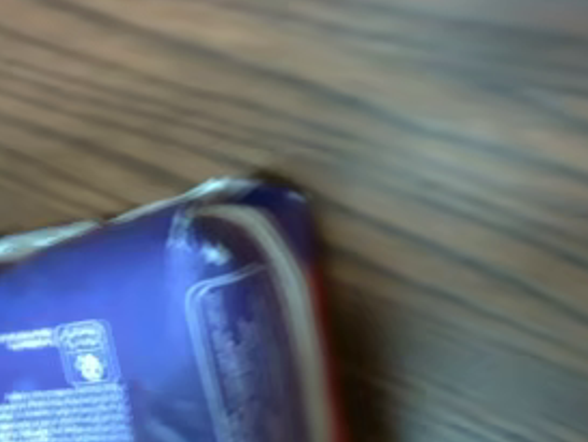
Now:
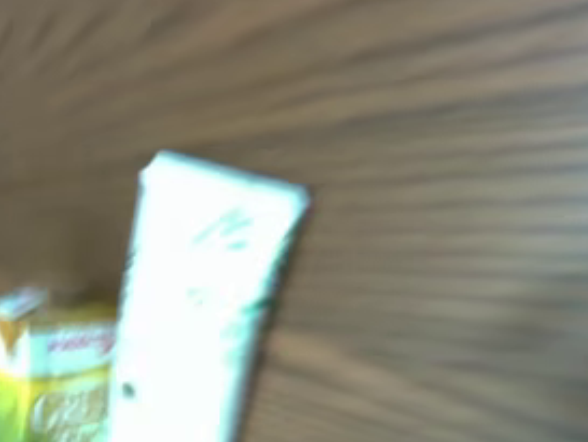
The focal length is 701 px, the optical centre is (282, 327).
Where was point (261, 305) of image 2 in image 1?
out of view
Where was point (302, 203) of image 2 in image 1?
out of view
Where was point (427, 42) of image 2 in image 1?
out of view
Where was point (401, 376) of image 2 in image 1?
out of view
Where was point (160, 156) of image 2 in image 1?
out of view
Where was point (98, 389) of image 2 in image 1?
out of view
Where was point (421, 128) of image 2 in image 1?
out of view
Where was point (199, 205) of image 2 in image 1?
out of view
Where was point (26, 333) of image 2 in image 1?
out of view
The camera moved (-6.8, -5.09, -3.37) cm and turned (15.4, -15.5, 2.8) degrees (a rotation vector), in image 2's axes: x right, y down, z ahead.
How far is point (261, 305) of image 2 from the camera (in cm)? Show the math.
Same point in image 1: out of view, so can't triangulate
Estimated depth ~ 25.8 cm
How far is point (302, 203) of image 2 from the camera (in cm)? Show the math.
Same point in image 1: out of view, so can't triangulate
Estimated depth ~ 25.0 cm
